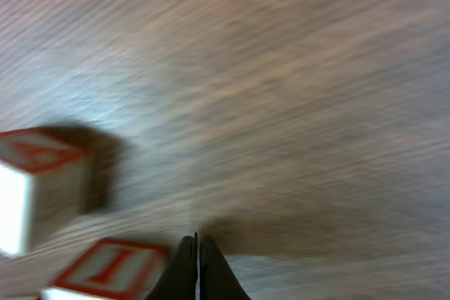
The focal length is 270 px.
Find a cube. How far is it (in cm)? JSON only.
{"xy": [18, 176], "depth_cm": 7.8}
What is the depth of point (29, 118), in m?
0.11
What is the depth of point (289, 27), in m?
0.08
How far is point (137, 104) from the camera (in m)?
0.10
